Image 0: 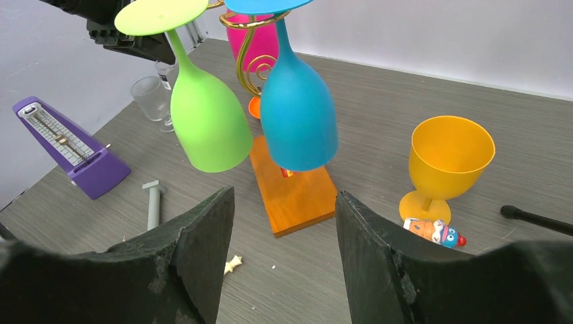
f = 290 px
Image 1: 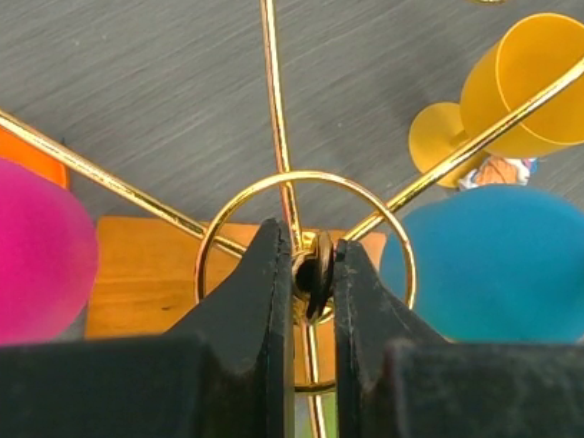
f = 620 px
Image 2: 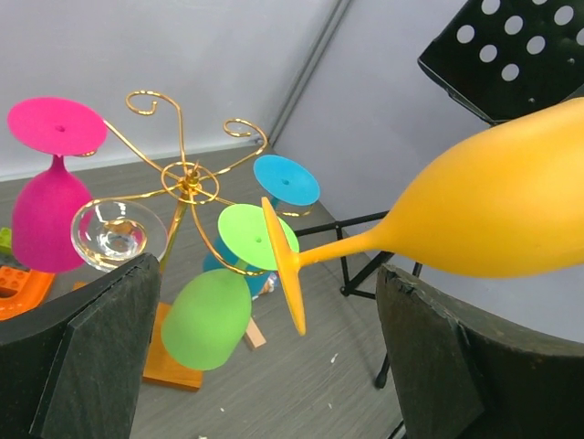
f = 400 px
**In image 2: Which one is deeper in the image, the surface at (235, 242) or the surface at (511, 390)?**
surface at (235, 242)

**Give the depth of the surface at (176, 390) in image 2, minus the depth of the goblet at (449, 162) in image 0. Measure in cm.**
17.4

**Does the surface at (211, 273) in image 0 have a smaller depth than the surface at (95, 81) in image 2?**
yes

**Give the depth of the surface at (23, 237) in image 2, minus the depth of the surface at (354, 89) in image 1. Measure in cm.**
-13.4

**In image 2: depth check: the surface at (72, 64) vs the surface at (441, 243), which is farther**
surface at (72, 64)

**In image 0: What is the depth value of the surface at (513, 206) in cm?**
41.2

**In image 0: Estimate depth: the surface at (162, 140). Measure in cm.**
66.2

